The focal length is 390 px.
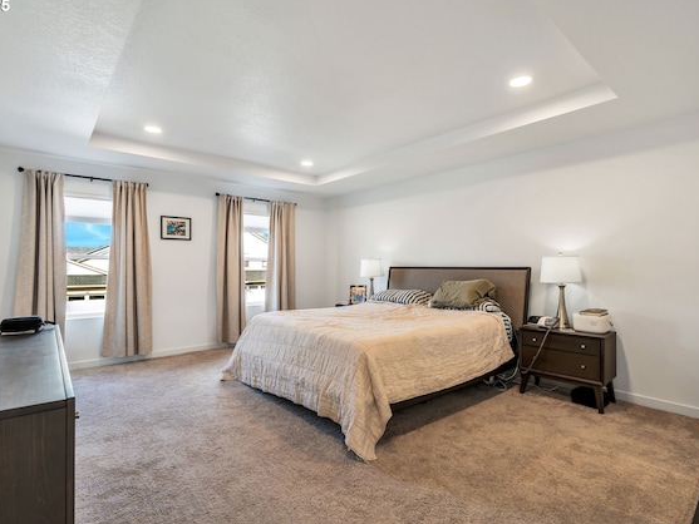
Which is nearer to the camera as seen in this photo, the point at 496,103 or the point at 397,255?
the point at 496,103

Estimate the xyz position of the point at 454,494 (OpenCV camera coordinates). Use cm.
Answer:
(55, 120, 199)

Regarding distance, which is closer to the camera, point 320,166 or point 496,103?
point 496,103

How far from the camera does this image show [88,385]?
12.6ft

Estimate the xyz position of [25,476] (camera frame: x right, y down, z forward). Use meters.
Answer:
(-0.76, 0.51, 0.92)

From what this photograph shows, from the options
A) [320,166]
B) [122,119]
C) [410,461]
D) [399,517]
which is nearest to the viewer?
[399,517]

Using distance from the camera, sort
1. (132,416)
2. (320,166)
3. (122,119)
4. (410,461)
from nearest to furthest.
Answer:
(410,461), (132,416), (122,119), (320,166)

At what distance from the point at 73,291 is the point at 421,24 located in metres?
4.79

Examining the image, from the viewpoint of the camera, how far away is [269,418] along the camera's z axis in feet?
9.84

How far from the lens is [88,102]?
9.61 feet

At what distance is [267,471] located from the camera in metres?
2.22

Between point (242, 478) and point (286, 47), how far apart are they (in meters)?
2.56

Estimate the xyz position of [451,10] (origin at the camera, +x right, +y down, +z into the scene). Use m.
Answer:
(0.54, -1.34, 2.06)

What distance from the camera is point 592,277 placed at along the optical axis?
3.53 m

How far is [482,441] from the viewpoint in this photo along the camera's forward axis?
2.59 m

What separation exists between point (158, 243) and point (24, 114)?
2109mm

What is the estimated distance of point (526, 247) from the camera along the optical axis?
4049mm

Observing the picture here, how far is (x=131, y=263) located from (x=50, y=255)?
77cm

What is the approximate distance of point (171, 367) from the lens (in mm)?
4480

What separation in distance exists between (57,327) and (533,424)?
3.28 m

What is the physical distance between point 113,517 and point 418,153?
386cm

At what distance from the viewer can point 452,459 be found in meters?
2.35

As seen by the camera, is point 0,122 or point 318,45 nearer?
point 318,45
